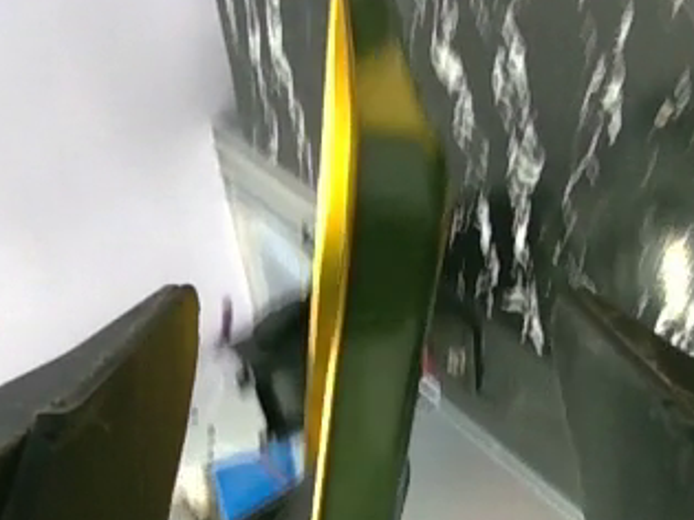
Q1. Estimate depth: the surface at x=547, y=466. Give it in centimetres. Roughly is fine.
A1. 62 cm

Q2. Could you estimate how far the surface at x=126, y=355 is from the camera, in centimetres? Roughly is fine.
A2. 11 cm

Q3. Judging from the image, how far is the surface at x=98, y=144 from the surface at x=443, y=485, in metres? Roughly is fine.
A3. 0.45 m

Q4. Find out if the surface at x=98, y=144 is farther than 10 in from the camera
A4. yes

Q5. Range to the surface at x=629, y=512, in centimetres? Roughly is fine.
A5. 11 cm

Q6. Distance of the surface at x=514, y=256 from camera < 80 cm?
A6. yes

